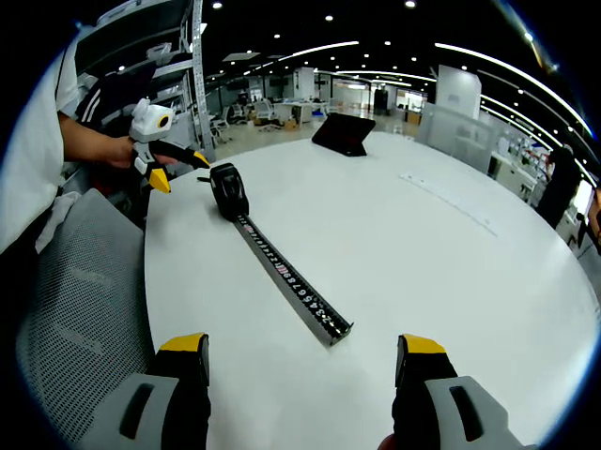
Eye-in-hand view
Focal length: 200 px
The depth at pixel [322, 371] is 5.8 inches.
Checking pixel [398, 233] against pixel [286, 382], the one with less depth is pixel [286, 382].
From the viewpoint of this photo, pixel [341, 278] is 8.9 inches away.
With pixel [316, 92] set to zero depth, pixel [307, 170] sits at -170.2 inches.
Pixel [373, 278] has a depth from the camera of 8.8 inches.
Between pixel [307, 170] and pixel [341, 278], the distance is 12.7 inches.
